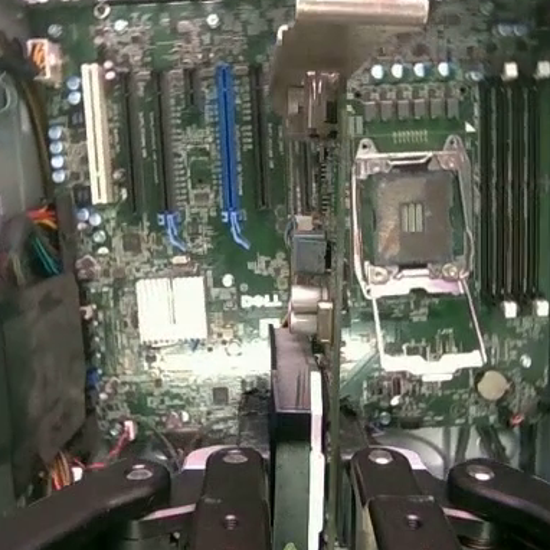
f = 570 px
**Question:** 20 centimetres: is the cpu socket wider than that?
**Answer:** no

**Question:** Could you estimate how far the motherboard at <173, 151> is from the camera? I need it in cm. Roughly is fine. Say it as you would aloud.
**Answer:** thirty-six centimetres

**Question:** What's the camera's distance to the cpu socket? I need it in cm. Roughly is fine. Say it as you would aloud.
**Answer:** thirty-six centimetres

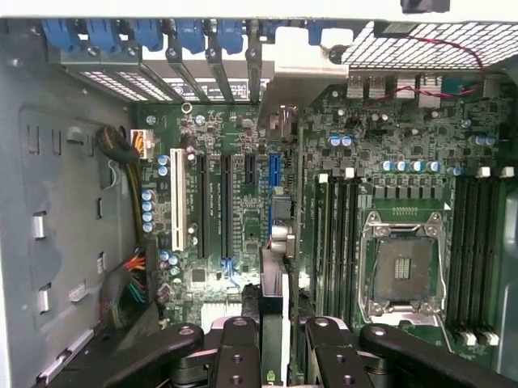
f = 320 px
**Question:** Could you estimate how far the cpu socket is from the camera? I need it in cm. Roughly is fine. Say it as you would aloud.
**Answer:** twenty-eight centimetres

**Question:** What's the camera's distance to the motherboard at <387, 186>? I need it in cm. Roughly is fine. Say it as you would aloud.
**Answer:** twenty-eight centimetres

